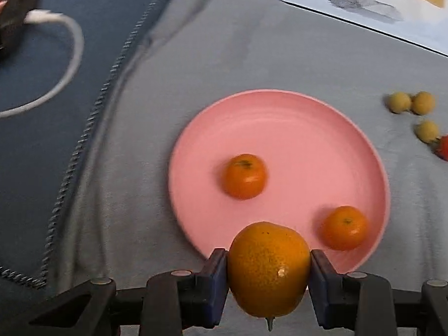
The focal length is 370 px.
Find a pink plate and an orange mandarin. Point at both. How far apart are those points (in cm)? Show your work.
Pink plate: at (281, 114), depth ≈ 37.3 cm
Orange mandarin: at (269, 269), depth ≈ 12.6 cm
Difference in the image plane ≈ 9.2 cm
Depth difference = 37.3 − 12.6 = 24.7 cm
Total distance = √(difference in the image plane² + depth difference²) = √(9.2² + 24.7²) = 26.4 cm
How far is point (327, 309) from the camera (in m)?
0.099
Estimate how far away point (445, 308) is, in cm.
8.0
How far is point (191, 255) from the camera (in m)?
0.294
